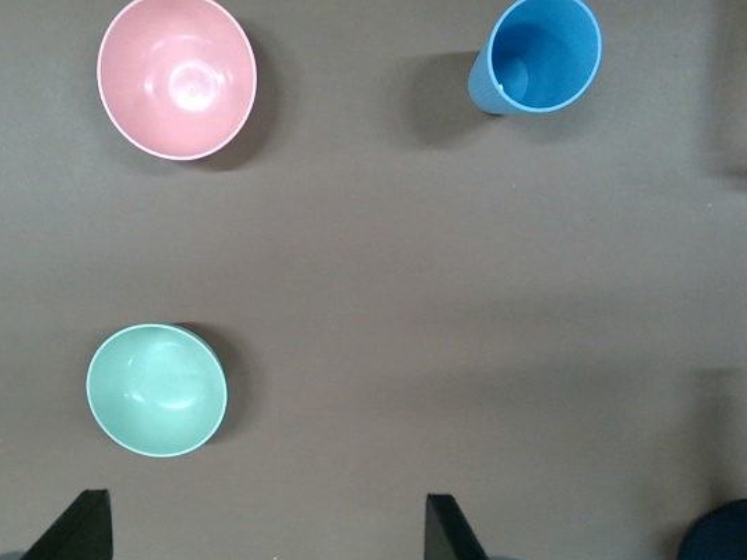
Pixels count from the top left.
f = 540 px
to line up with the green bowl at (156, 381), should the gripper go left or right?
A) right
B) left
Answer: B
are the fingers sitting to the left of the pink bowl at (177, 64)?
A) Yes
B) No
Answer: B
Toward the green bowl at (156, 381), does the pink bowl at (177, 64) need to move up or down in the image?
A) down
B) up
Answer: A
